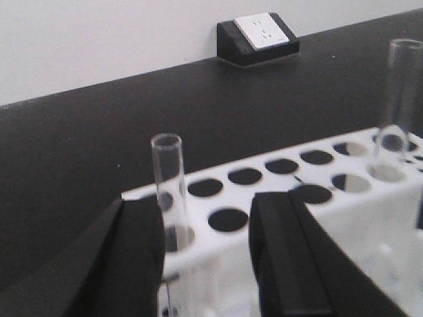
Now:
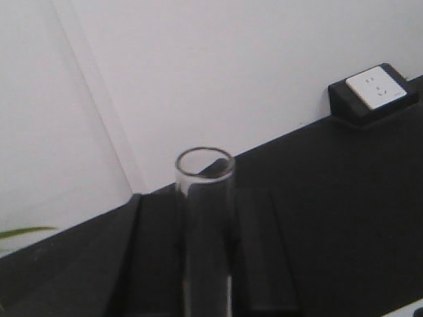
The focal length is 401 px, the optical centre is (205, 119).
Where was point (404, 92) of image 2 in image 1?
[287, 39]
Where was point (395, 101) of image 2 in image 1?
[278, 46]
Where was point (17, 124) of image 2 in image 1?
out of view
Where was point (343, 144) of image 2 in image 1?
[224, 77]
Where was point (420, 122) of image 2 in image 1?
[298, 65]
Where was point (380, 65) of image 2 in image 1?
[269, 13]
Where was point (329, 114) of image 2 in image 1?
[214, 55]
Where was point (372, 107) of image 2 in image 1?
[256, 47]
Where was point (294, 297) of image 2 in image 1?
on the gripper
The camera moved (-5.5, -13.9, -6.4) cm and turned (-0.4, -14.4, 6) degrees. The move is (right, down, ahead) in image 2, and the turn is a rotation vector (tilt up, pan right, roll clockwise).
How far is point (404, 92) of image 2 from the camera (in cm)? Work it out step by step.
In image 1: (287, 39)
Lens distortion: small
Corrected for the turn = (287, 39) rotated by (0.4, 14.4, -6) degrees = (390, 15)
Shift in y = 15 - 92 = -77 px
Pixels from centre = 15 - 119 = -104 px
Depth = (focal length * move down - pixels from centre * move ahead) / shift = (401 * (-13.9) - (-104) * (-6.4)) / (-77) = (-5573.9 - 665.6) / (-77) = -6239.5 / (-77) = 81.0 cm
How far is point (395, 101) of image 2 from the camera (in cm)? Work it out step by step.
In image 1: (278, 46)
Lens distortion: small
Corrected for the turn = (278, 46) rotated by (0.4, 14.4, -6) degrees = (380, 24)
Shift in y = 24 - 101 = -77 px
Pixels from centre = 24 - 119 = -95 px
Depth = (focal length * move down - pixels from centre * move ahead) / shift = (401 * (-13.9) - (-95) * (-6.4)) / (-77) = (-5573.9 - 608) / (-77) = -6181.9 / (-77) = 80.3 cm
